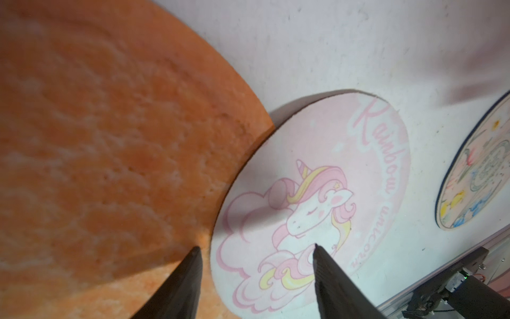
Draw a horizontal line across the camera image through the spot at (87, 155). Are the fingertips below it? yes
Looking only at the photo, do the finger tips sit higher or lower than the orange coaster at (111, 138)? lower
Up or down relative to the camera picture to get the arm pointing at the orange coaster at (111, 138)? up
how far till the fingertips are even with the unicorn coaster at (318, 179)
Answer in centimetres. 3.7
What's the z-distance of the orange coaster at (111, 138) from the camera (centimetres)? 6.7
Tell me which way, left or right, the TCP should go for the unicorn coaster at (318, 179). right
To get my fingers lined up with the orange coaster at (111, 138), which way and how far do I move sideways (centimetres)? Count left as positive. +5.4
